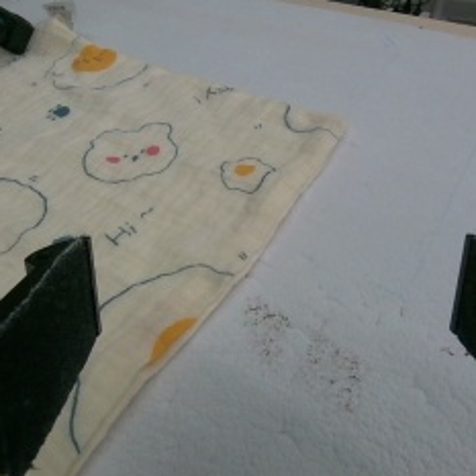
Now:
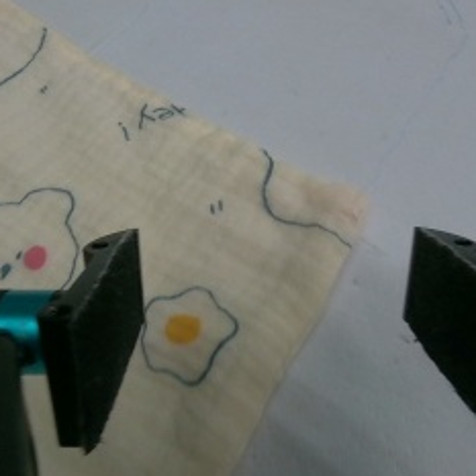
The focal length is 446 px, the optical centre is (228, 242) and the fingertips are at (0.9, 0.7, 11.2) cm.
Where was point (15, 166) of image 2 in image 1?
[133, 114]
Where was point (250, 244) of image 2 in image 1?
[279, 140]
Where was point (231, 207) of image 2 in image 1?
[266, 126]
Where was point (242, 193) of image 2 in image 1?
[272, 120]
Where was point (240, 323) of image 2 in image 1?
[276, 168]
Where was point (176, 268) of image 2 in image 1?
[237, 150]
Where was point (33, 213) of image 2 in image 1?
[148, 134]
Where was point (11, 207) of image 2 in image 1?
[134, 132]
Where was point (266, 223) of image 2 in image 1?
[288, 132]
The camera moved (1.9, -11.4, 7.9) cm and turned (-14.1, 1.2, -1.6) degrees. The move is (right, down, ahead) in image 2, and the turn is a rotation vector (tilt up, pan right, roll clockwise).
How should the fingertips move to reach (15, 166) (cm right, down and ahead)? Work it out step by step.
Same point in image 1: (133, 114)
Lens distortion: small
Without the rotation = (133, 114) rotated by (14.1, -1.2, 1.6) degrees = (118, -21)
Shift in y = -21 − 166 = -187 px
Pixels from centre = -21 − 242 = -263 px
Depth = (focal length × move down − pixels from centre × move ahead) / shift = (446 × (-11.4) − (-263) × 7.9) / (-187) = (-5084.4 − (-2077.7)) / (-187) = -3006.7 / (-187) = 16.1 cm
Right of the camera = (x − centre x) × depth / focal length = (15 − 228) × 16.1 / 446 = -7.7 cm
Down from the camera = (y − centre y) × depth / focal length = (166 − 242) × 16.1 / 446 = -2.7 cm
From the fingertips = (right, down, depth) − fingertips = (-7.7, -2.7, 16.1) − (0.9, 0.7, 11.2) = (-8.6, -3.4, 4.9) cm
Between the fingers? no
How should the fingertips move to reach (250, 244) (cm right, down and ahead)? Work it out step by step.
Same point in image 1: (279, 140)
Lens distortion: small
Without the rotation = (279, 140) rotated by (14.1, -1.2, 1.6) degrees = (279, 17)
Shift in y = 17 − 244 = -227 px
Pixels from centre = 17 − 242 = -225 px
Depth = (focal length × move down − pixels from centre × move ahead) / shift = (446 × (-11.4) − (-225) × 7.9) / (-227) = (-5084.4 − (-1777.5)) / (-227) = -3306.9 / (-227) = 14.6 cm
Right of the camera = (x − centre x) × depth / focal length = (250 − 228) × 14.6 / 446 = 0.7 cm
Down from the camera = (y − centre y) × depth / focal length = (244 − 242) × 14.6 / 446 = 0.1 cm
From the fingertips = (right, down, depth) − fingertips = (0.7, 0.1, 14.6) − (0.9, 0.7, 11.2) = (-0.2, -0.6, 3.4) cm
Between the fingers? no
